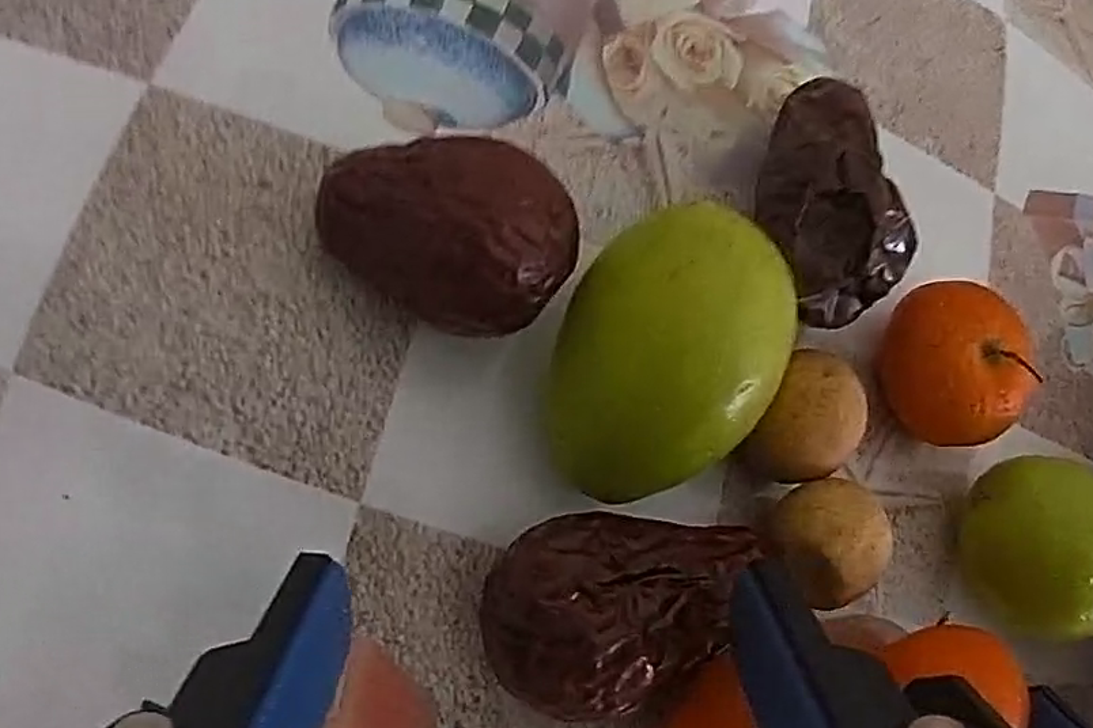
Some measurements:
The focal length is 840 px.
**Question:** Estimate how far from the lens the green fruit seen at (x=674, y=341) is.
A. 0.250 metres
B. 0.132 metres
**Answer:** B.

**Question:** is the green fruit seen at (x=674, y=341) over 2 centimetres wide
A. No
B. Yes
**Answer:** B.

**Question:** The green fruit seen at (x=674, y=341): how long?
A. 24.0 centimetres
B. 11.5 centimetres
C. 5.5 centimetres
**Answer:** C.

